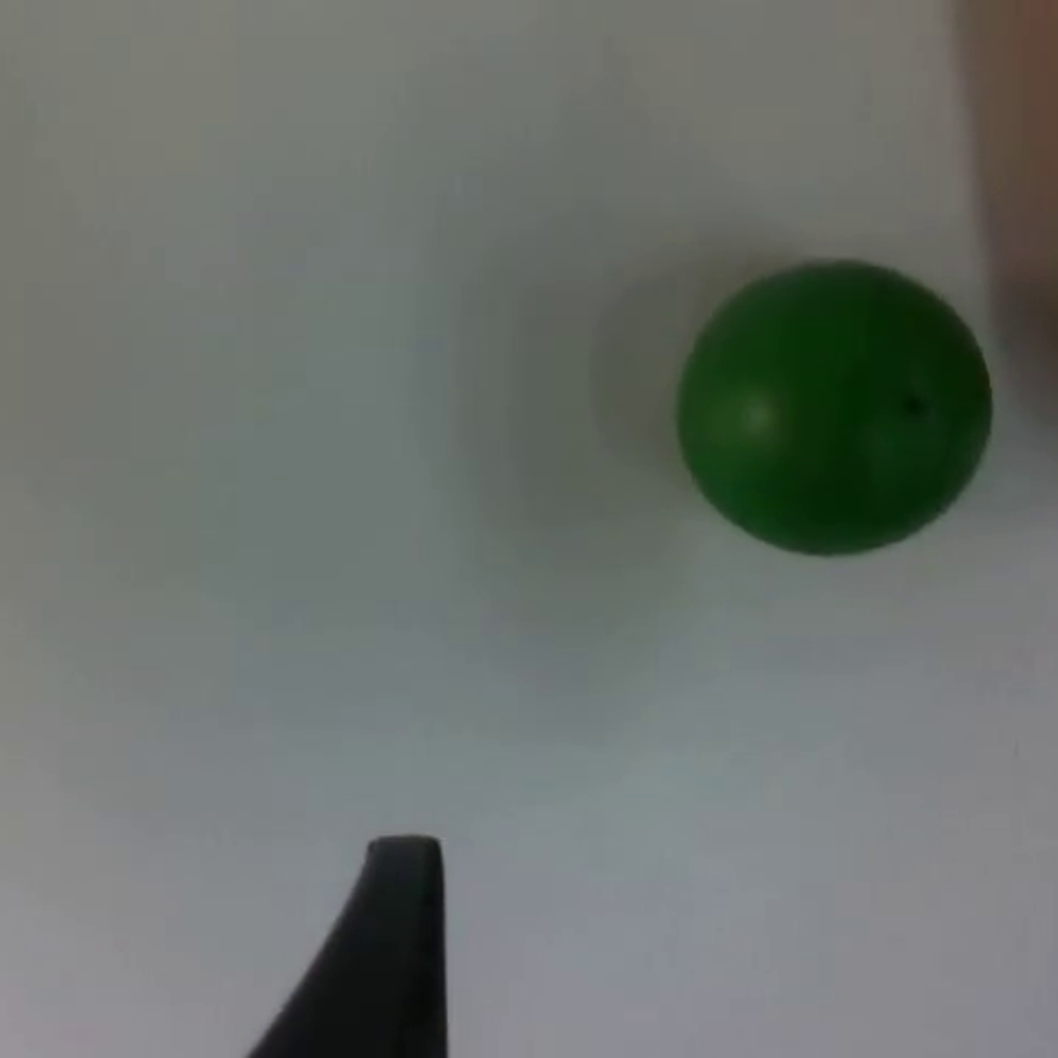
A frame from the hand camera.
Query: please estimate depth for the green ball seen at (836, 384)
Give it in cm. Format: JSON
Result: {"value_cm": 18.4}
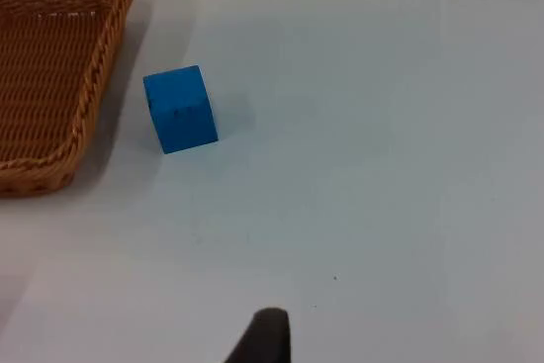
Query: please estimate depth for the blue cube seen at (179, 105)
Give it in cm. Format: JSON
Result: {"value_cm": 49.9}
